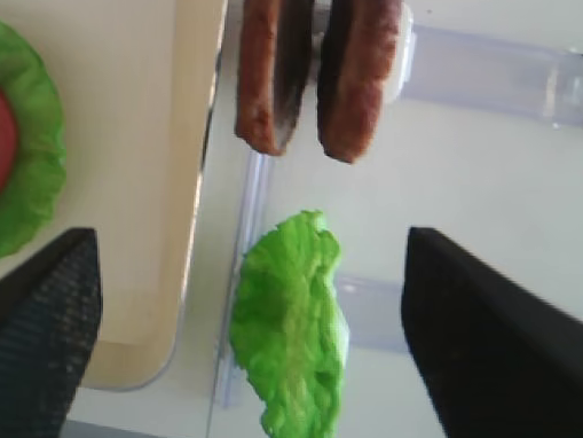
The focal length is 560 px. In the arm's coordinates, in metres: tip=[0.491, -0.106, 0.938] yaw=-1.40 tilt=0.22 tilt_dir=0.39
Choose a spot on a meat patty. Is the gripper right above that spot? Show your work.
Meat patty: pixel (360, 40)
Going straight down, the gripper lands at: (264, 148)
Offset right in the picture ≈ 0.031 m
Offset up in the picture ≈ 0.049 m
Picture right, in the arm's axes = (cos(yaw), sin(yaw)) = (cos(-1.40), sin(-1.40)) = (0.170, -0.985)
Picture up, in the arm's axes = (-sin(yaw), cos(yaw)) = (0.985, 0.170)
Move = offset right · picture right + offset up · picture up = 0.031 · (0.170, -0.985) + 0.049 · (0.985, 0.170) = (0.054, -0.022) m
Goal = tip + move = (0.491, -0.106) + (0.054, -0.022) = (0.545, -0.128) m
Length of the move = √(0.054² + (-0.022)²) = 0.058 m
Lined up (within 0.02 m)? 0.058 ≥ 0.02, so no
